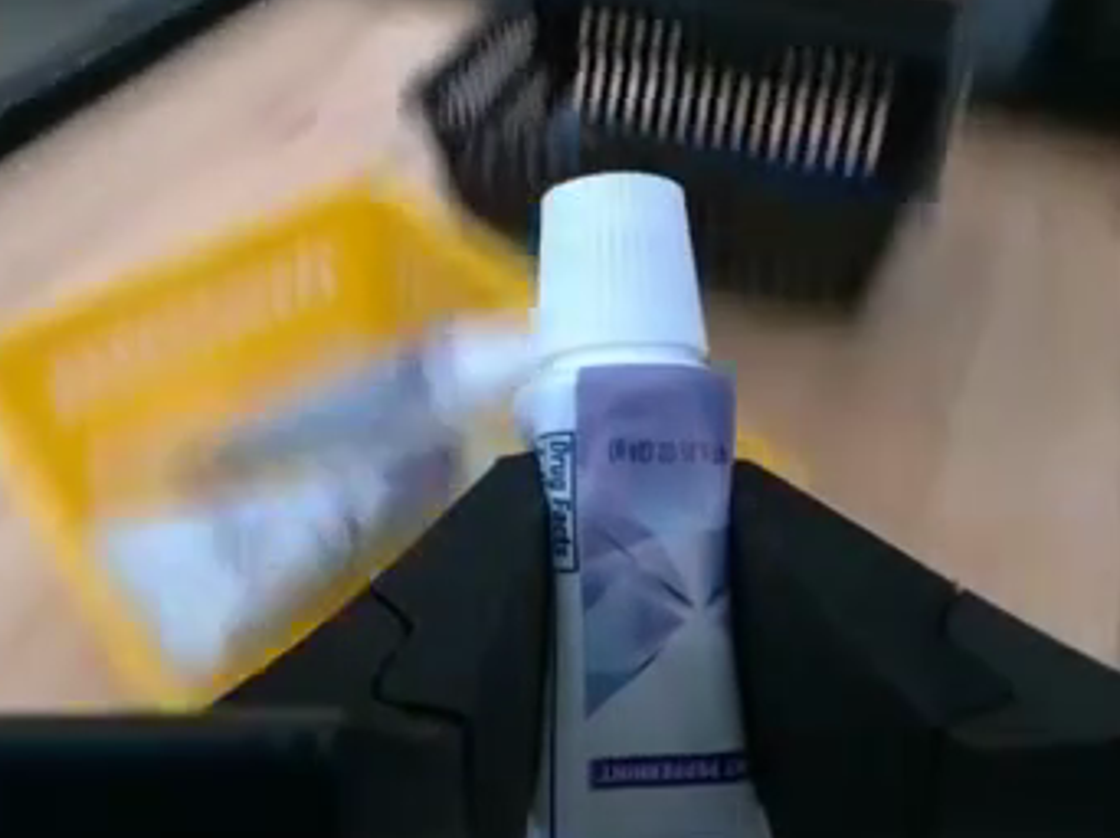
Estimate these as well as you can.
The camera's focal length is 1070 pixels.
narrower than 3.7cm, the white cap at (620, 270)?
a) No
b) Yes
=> b) Yes
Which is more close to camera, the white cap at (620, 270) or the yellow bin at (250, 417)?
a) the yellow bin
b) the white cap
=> b) the white cap
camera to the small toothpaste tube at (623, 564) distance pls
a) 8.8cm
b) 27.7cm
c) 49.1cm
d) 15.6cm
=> a) 8.8cm
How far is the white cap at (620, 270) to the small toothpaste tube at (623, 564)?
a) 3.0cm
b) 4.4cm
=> a) 3.0cm
